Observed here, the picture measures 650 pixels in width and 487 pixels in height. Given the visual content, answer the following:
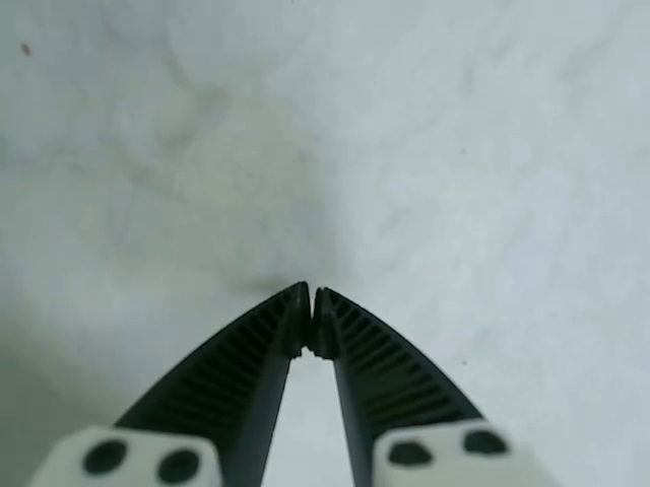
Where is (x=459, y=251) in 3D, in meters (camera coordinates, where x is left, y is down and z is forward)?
(-0.034, 0.002, 0.123)

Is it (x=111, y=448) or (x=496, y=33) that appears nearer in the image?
(x=111, y=448)

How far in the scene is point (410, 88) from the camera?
11.0 cm

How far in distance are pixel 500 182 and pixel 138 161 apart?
9.0cm

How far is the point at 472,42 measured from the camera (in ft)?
0.36

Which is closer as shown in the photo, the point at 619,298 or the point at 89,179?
the point at 89,179

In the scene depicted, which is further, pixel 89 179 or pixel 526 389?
pixel 526 389

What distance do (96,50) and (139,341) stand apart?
0.07 m

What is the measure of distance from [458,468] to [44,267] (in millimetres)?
105

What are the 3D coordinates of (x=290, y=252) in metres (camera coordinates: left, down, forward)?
(0.011, 0.002, 0.119)

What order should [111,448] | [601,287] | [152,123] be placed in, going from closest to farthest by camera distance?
[111,448], [152,123], [601,287]

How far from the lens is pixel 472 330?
0.429 ft

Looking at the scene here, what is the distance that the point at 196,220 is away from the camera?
0.11 metres

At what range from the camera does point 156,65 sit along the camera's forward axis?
0.10m

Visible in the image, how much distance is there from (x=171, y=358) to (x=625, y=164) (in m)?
0.13

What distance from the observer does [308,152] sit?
112mm

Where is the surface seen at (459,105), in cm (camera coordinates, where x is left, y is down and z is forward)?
(-3.1, -3.4, 11.2)

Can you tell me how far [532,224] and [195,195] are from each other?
88 millimetres

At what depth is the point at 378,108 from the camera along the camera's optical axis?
0.363ft

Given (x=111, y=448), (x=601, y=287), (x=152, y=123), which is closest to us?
(x=111, y=448)

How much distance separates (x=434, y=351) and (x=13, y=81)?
0.409 ft

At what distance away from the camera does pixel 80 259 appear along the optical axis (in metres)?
0.11

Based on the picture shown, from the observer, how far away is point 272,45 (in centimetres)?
10.5
